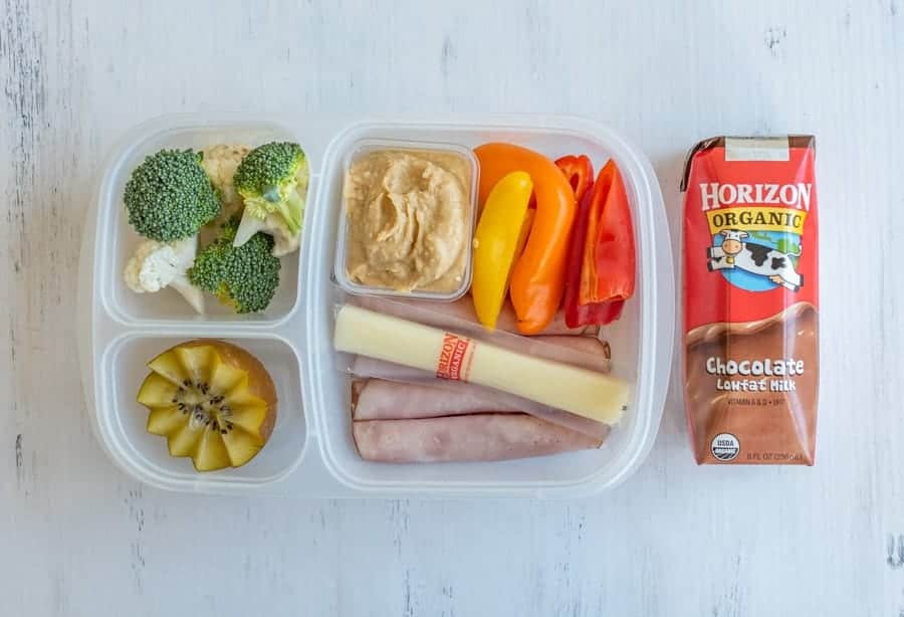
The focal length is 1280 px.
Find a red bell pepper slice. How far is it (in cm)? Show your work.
Pixel: (601, 253)
Edge pixels: (591, 324), (611, 161)
Size in the image = sqrt((611 - 591)^2 + (324 - 161)^2) = 164 px
Physical size: about 6.9 cm
Distance = focal length * physical size / size in the image = 1280 * 6.9 / 164 = 53.9 cm
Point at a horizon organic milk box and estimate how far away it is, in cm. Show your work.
Pixel: (750, 298)
Edge pixels: (750, 139), (750, 461)
Size in the image = 461 - 139 = 322 px
Physical size: about 13.5 cm
Distance = focal length * physical size / size in the image = 1280 * 13.5 / 322 = 53.7 cm
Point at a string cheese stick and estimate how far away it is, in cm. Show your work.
Pixel: (480, 363)
Edge pixels: (335, 323), (627, 403)
Size in the image = sqrt((627 - 335)^2 + (403 - 323)^2) = 303 px
Physical size: about 12.7 cm
Distance = focal length * physical size / size in the image = 1280 * 12.7 / 303 = 53.7 cm
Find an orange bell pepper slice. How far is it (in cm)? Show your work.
Pixel: (542, 237)
Edge pixels: (520, 147), (548, 324)
Size in the image = sqrt((548 - 520)^2 + (324 - 147)^2) = 179 px
Physical size: about 7.5 cm
Distance = focal length * physical size / size in the image = 1280 * 7.5 / 179 = 53.6 cm
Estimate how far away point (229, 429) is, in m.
0.540
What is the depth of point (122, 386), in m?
0.556
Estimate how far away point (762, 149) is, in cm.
53.7
